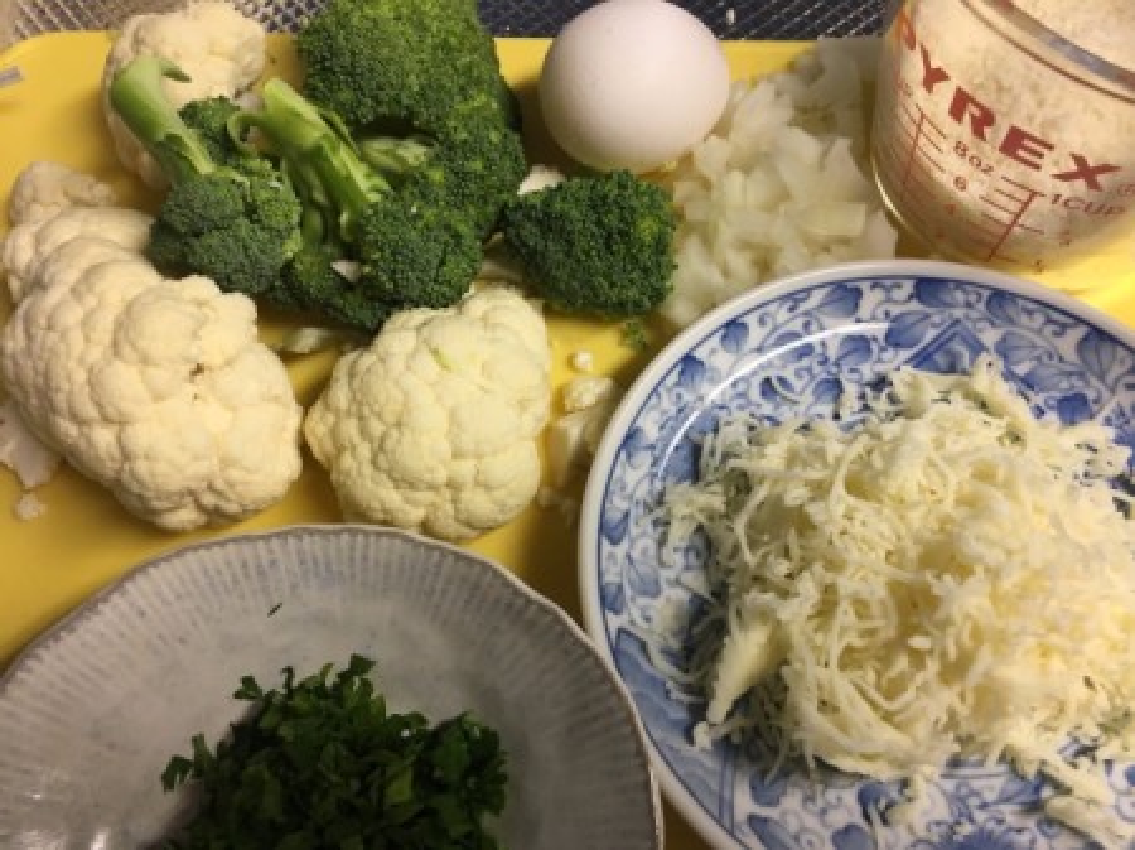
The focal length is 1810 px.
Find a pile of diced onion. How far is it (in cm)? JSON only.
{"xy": [780, 182], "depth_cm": 51.3}
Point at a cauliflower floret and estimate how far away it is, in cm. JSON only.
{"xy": [440, 417], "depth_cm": 47.7}
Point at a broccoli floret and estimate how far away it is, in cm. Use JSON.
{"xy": [374, 205], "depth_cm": 49.0}
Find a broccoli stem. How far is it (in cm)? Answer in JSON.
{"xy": [316, 155], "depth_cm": 49.0}
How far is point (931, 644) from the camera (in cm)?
43.4
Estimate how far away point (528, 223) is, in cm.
50.1
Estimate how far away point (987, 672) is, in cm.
43.2
